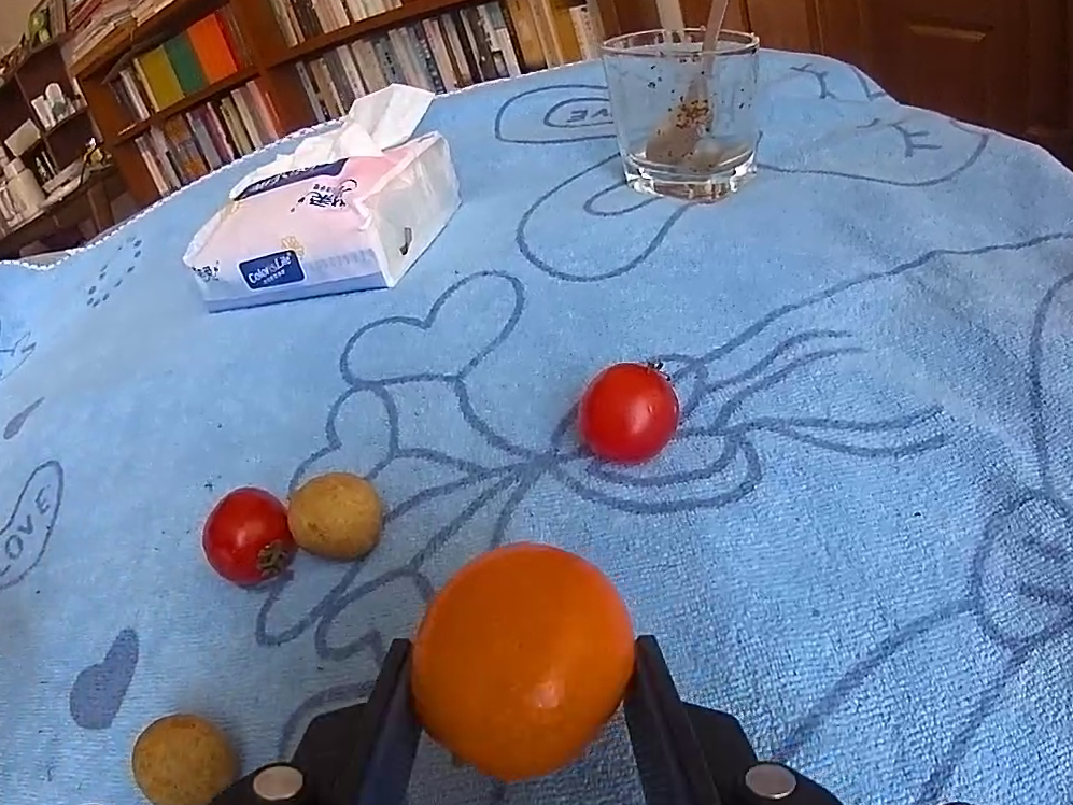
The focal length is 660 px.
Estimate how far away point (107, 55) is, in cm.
129.7
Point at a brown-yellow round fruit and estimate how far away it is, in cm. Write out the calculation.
Position in the image: (335, 508)
Edges: (335, 472), (335, 559)
Span in the image = 559 - 472 = 87 px
Physical span ~ 2.4 cm
Distance = focal length * physical span / span in the image = 660 * 2.4 / 87 = 18.2 cm
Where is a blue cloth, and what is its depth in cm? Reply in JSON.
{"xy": [987, 518], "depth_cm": 13.9}
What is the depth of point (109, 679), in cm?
17.9
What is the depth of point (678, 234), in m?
0.26
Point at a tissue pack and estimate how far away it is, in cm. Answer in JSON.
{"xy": [335, 226], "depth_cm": 26.7}
